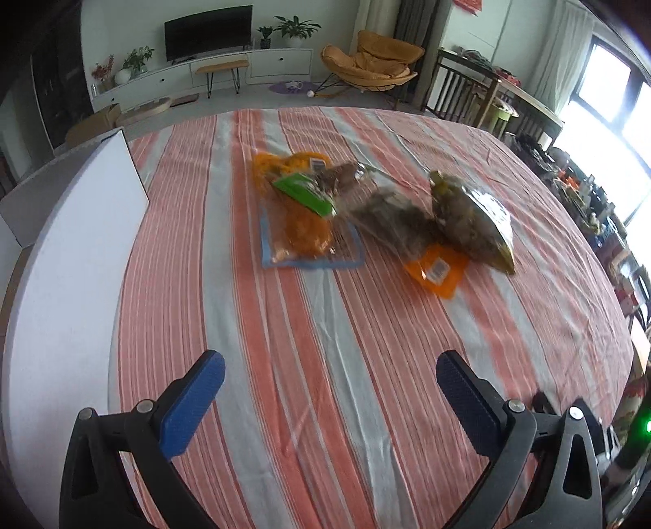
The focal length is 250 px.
What is the distance between the camera and the spot at x=315, y=195? Answer in cm. Digits only.
21.3

Using depth, how far is the spot at x=203, y=217 from the spot at x=480, y=337? Answer in cm. Digits only.
28.0

What is the true 3D distance from the spot at x=174, y=420 to the spot at x=315, y=195? Answer in cm. Digits only.
19.8

Estimate the distance from the camera to the spot at x=359, y=337. Answer in cm. Digits only.
17.7

Estimate the camera's range to the spot at x=216, y=277. Answer in cm. Digits only.
18.8

Find the distance between the spot at x=203, y=217 and the camera. Answer in cm. Digits only.
21.9

For my depth test, please say which of the spot at x=149, y=413 and the spot at x=480, y=337 is the farther object.
spot at x=480, y=337

How far away does the spot at x=174, y=420 sit from the point where this was shot? Answer in cm. Digits only.
6.0

